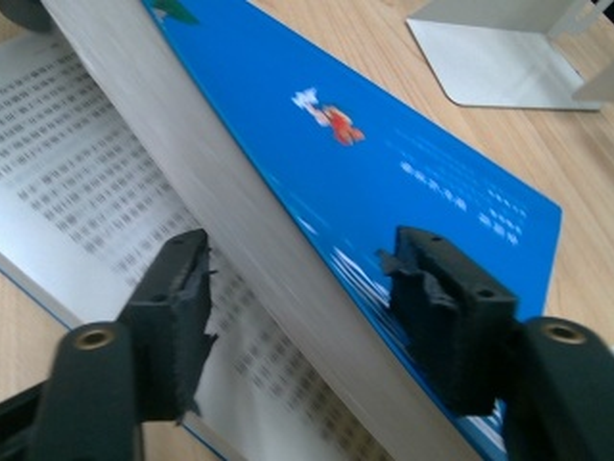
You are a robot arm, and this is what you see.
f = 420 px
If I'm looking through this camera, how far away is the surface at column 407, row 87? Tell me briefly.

The surface at column 407, row 87 lies at roughly 26.7 centimetres from the camera.

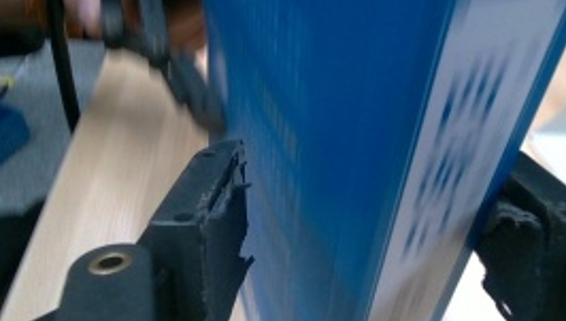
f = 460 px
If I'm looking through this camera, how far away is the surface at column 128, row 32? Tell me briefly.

The surface at column 128, row 32 lies at roughly 23.7 centimetres from the camera.

